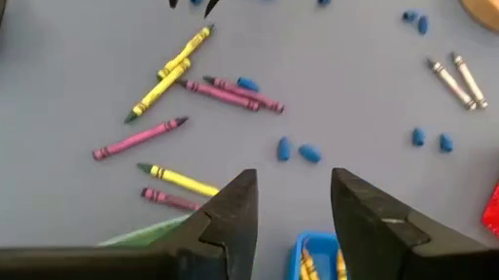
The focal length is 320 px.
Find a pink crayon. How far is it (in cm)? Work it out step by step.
Pixel: (136, 139)
Edges: (94, 156), (187, 119)
Apparent size = √((187 - 94)² + (156 - 119)²) = 100 px
True size ≈ 9.0 cm
Depth = focal length · true size / apparent size = 320 · 9.0 / 100 = 28.8 cm
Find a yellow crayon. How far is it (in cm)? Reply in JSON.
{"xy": [201, 35], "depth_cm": 34.7}
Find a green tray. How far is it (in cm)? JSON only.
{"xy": [141, 237], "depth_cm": 23.8}
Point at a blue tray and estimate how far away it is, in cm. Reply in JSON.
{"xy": [322, 244], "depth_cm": 28.4}
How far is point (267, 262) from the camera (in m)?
0.300
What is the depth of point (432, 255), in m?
0.056
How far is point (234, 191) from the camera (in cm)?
8.6
